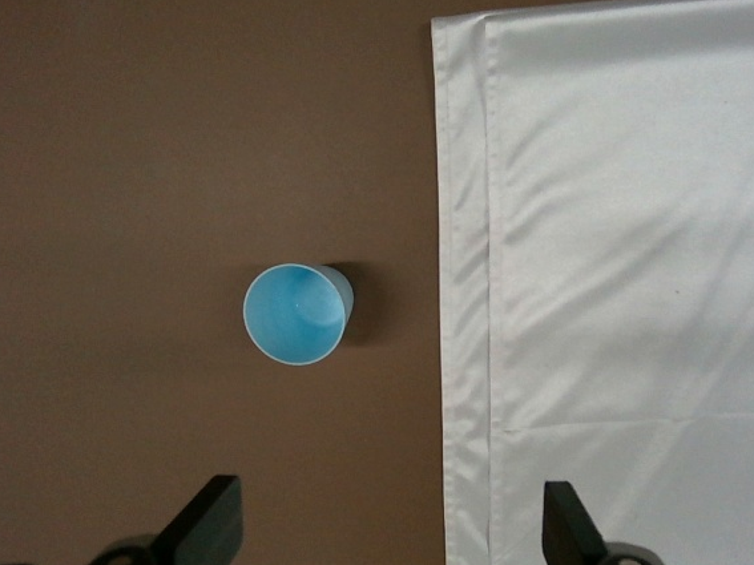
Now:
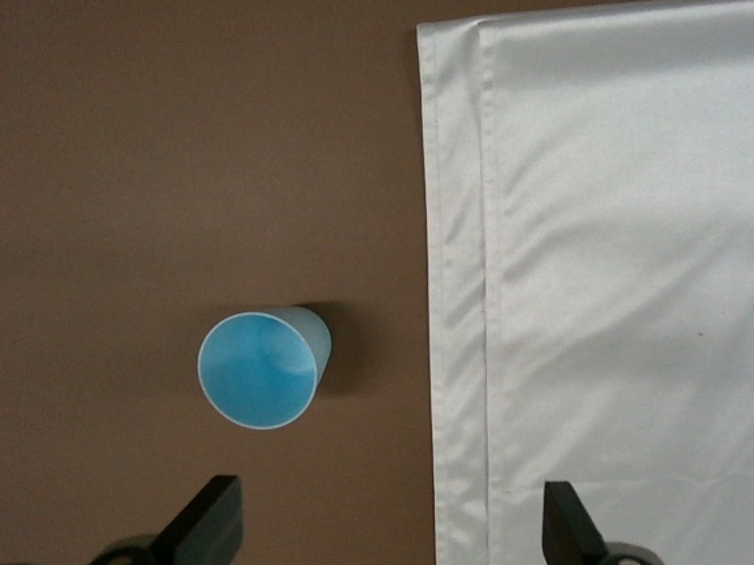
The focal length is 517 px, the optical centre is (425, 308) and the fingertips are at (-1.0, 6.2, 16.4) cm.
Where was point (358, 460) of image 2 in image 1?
[376, 400]
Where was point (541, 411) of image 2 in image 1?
[537, 359]
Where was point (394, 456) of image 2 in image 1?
[407, 398]
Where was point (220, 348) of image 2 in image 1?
[262, 296]
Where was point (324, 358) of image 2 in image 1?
[348, 309]
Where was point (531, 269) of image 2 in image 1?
[529, 233]
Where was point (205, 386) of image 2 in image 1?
[249, 327]
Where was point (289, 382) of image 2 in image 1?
[318, 329]
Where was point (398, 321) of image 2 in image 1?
[413, 278]
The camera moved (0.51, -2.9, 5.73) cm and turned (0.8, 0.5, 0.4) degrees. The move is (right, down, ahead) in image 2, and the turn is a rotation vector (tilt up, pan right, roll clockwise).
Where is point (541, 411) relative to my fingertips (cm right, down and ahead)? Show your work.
Same point in image 1: (537, 359)
Lens distortion: small
With the camera's turn undone = (537, 359) rotated by (-0.8, -0.5, -0.4) degrees = (533, 365)
Parallax in y = 365 - 411 = -46 px
Pixels from centre = 365 - 308 = 57 px
Depth = (focal length · move down - pixels from centre · move ahead) / parallax = (517 · (-2.9) - 57 · 5.73) / (-46) = (-1499.3 - 326.61) / (-46) = -1825.91 / (-46) = 39.7 cm
Right of the camera = (x - centre x) · depth / focal length = (541 - 425) · 39.7 / 517 = 8.9 cm
Down from the camera = (y - centre y) · depth / focal length = (411 - 308) · 39.7 / 517 = 7.9 cm
From the fingertips = (right, down, depth) - fingertips = (8.9, 7.9, 39.7) - (-1.0, 6.2, 16.4) = (9.9, 1.7, 23.3) cm
Would the fingertips close on that exact spot? no
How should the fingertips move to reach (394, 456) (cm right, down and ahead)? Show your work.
Same point in image 1: (407, 398)
Lens distortion: small
With the camera's turn undone = (407, 398) rotated by (-0.8, -0.5, -0.4) degrees = (403, 406)
Parallax in y = 406 - 456 = -50 px
Pixels from centre = 406 - 308 = 98 px
Depth = (focal length · move down - pixels from centre · move ahead) / parallax = (517 · (-2.9) - 98 · 5.73) / (-50) = (-1499.3 - 561.54) / (-50) = -2060.84 / (-50) = 41.2 cm
Right of the camera = (x - centre x) · depth / focal length = (394 - 425) · 41.2 / 517 = -2.5 cm
Down from the camera = (y - centre y) · depth / focal length = (456 - 308) · 41.2 / 517 = 11.8 cm
From the fingertips = (right, down, depth) - fingertips = (-2.5, 11.8, 41.2) - (-1.0, 6.2, 16.4) = (-1.5, 5.6, 24.8) cm
Would the fingertips close on that exact spot? no
